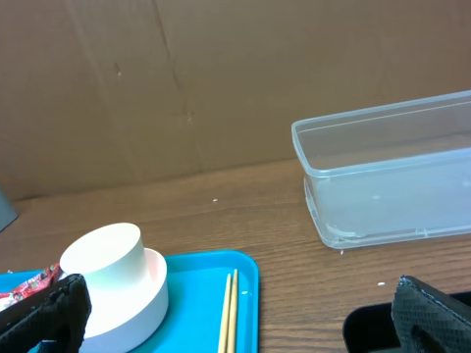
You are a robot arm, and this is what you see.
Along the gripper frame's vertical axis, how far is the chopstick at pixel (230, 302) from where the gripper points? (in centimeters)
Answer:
down by 18.3 cm
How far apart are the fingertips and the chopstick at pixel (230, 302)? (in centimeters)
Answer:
25.1 cm
